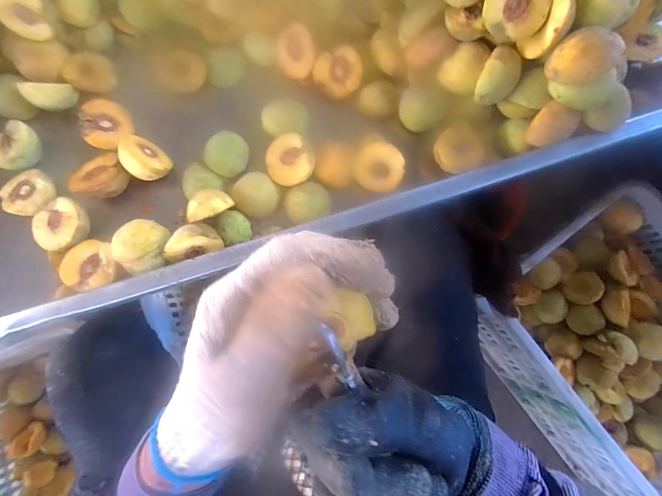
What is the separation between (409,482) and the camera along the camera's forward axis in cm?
16.0

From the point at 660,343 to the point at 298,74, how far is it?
702mm

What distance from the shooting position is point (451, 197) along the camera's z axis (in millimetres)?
375

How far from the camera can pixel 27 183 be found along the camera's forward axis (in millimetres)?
396

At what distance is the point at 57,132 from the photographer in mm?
463

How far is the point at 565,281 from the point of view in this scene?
59.7cm

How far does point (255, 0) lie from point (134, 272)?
0.372 meters

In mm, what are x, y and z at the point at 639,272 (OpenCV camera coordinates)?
(531, 39, 596)

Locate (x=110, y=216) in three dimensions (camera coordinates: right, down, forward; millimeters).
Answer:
(-298, -44, 439)

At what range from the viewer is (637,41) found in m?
0.448

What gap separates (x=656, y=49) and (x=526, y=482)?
0.549 meters

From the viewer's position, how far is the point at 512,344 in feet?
2.036

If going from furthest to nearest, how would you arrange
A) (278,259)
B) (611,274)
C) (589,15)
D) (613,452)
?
1. (611,274)
2. (613,452)
3. (589,15)
4. (278,259)

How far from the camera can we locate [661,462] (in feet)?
2.193

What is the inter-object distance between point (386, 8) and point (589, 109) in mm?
261

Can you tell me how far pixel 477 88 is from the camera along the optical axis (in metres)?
0.385

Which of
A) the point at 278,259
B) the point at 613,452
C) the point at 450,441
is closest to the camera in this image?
the point at 278,259

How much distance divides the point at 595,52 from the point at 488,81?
3.71 inches

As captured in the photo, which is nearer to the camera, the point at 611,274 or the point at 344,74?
the point at 344,74

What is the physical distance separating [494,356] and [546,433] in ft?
0.641

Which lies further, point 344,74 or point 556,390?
point 556,390

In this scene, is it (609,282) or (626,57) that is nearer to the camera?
(626,57)

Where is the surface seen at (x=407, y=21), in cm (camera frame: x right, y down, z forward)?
(9.2, -27.6, 39.8)
